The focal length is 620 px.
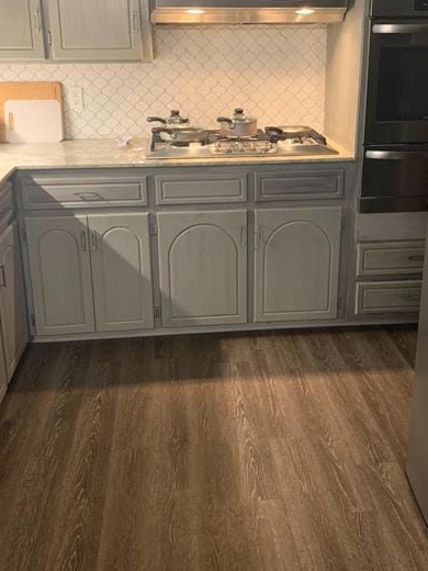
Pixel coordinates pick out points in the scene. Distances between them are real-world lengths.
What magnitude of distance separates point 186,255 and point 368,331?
3.49 ft

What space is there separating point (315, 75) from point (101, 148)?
126 centimetres

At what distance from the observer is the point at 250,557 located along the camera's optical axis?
1953 mm

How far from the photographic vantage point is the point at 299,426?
2.53 metres

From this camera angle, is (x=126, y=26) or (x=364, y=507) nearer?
(x=364, y=507)

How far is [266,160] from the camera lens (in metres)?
2.90

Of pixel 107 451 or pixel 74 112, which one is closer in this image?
pixel 107 451

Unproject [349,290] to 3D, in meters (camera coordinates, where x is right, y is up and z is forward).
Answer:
(0.70, -0.02, 3.18)

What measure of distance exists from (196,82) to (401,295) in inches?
62.5

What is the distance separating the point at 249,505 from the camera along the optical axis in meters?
2.14

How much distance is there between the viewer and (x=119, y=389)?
282 cm

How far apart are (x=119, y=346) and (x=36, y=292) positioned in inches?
19.3

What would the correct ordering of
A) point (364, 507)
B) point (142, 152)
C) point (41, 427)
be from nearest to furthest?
1. point (364, 507)
2. point (41, 427)
3. point (142, 152)

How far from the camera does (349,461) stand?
2.33 m

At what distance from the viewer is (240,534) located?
2.04 m

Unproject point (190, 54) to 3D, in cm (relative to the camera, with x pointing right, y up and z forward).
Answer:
(-13, 125, 327)

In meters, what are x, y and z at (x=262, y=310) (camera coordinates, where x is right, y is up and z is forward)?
(0.25, -0.12, 3.18)

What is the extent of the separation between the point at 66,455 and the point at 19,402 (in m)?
0.46

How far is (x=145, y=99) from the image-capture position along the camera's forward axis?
335 centimetres

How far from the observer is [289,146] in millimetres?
3010

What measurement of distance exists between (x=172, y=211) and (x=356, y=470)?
142 centimetres

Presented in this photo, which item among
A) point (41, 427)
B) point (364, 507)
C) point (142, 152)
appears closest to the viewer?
point (364, 507)

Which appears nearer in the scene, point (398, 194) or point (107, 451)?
point (107, 451)
